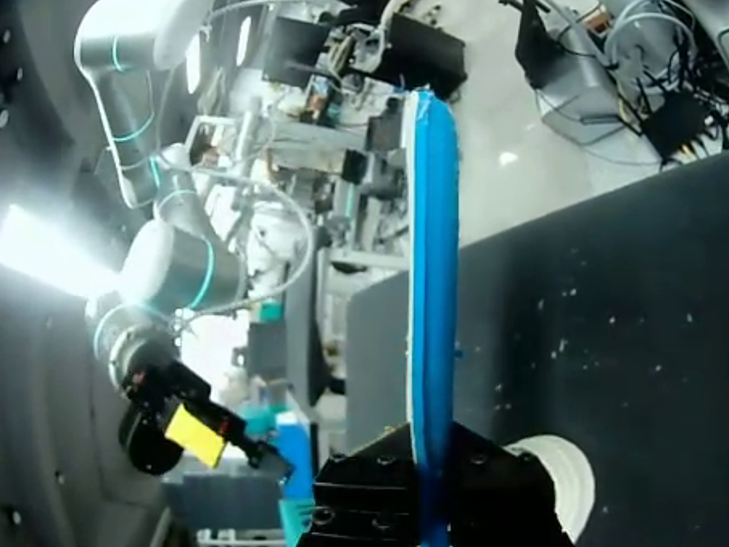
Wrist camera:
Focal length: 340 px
Query: I'm checking: the insole at column 430, row 232 further than 1.5 in from the camera? Answer in JSON.
Result: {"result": true}
Query: Depth reading at the point at column 490, row 198? Measure in inches. Answer in JSON.
Result: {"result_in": 57.3}
Query: please estimate depth for the point at column 263, row 42
Measure in inches. Answer in JSON.
Result: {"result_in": 178.1}
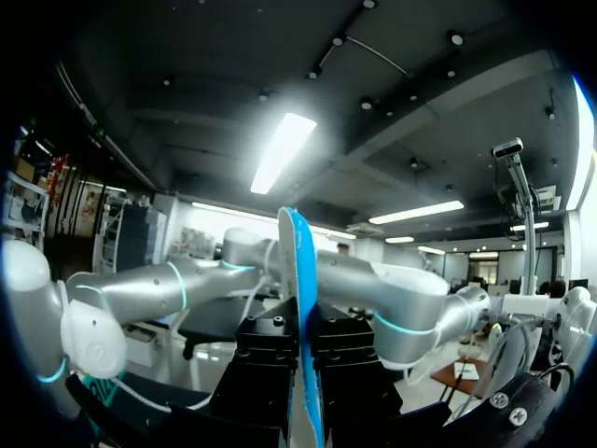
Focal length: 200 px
Query: I'm checking: the point at column 210, row 165 further than 100 in from the camera? Answer in JSON.
Result: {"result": true}
Query: Depth reading at the point at column 206, row 314? Measure in inches. Answer in JSON.
Result: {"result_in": 54.6}
Query: please estimate depth for the point at column 454, row 126
Measure in inches. Answer in JSON.
Result: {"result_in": 65.5}
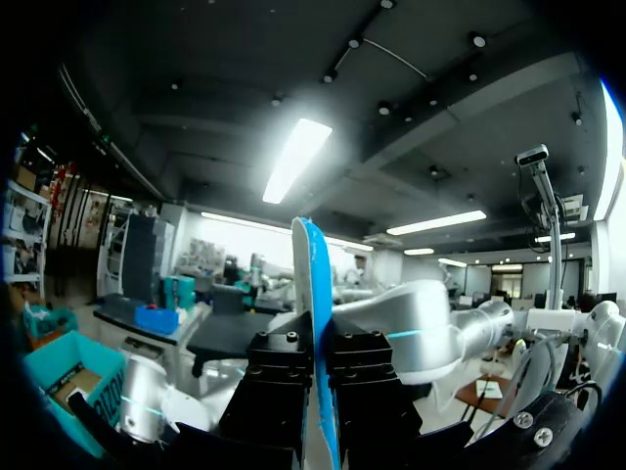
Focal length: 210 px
Query: I'm checking: the point at column 332, row 117 further than 200 in from the camera? Answer in JSON.
Result: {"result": false}
Query: Depth reading at the point at column 442, row 220? Measure in inches. Answer in JSON.
Result: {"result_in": 136.1}
Query: please estimate depth for the point at column 346, row 211
Measure in inches. Answer in JSON.
Result: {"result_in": 186.9}
